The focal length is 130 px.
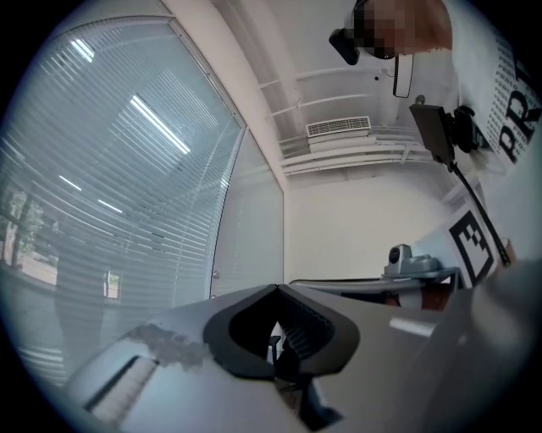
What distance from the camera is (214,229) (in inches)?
23.01

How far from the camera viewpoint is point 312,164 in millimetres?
1787

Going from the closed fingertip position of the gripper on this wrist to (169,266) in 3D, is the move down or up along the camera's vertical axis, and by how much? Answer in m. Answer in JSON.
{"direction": "down", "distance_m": 0.117}

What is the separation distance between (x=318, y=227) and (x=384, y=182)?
1.447 metres

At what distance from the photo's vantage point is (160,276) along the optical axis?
313 millimetres

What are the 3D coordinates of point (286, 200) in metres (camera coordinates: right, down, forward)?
(0.204, -0.263, 1.973)

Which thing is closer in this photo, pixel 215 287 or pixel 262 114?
pixel 215 287

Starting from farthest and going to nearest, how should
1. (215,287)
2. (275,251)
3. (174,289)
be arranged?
(275,251) → (215,287) → (174,289)

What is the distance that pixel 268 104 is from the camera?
1615 millimetres

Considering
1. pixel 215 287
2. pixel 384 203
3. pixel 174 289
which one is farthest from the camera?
pixel 384 203

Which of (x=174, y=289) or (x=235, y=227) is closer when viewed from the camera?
(x=174, y=289)

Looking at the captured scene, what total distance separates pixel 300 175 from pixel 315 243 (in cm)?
126.9

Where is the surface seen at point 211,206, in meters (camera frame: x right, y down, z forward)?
(-0.304, -0.053, 0.587)

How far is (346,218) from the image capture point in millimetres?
1697

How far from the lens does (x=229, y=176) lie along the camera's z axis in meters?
0.733

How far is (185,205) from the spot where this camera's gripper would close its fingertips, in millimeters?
505

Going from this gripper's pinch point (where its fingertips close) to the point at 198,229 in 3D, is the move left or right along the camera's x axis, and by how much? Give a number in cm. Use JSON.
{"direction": "left", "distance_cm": 33.1}

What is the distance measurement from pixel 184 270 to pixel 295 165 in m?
1.886

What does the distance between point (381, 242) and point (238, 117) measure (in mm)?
2170

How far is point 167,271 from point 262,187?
102.7cm

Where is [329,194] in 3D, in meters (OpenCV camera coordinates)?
(0.899, -0.378, 1.930)

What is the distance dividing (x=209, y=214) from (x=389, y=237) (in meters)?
2.102

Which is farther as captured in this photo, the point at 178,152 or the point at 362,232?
the point at 362,232

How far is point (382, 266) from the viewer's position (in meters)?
1.300

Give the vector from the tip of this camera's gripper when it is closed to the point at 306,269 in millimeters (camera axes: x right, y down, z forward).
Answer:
(426, 621, 1456)

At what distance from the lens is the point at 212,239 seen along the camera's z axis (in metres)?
0.565

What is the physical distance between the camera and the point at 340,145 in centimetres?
156.5
